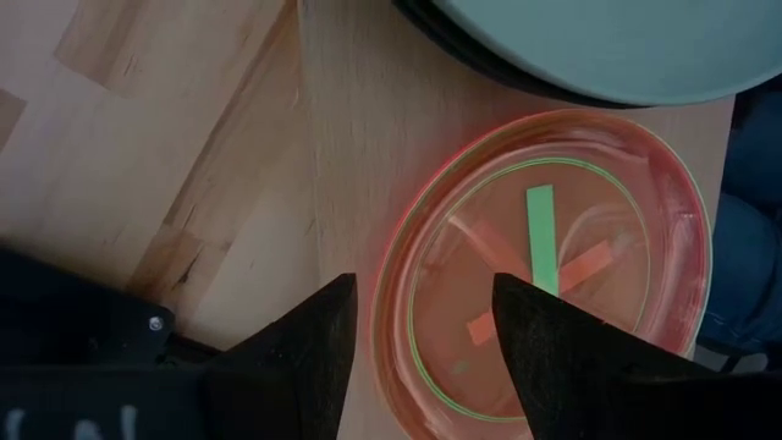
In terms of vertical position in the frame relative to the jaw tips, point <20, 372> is further down.
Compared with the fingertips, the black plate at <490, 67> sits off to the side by 0.6 inches to the right.
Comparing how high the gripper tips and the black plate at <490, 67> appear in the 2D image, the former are lower.
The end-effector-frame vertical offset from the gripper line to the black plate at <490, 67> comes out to 2.3 inches up.
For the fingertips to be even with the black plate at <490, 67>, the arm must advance 0.8 inches.
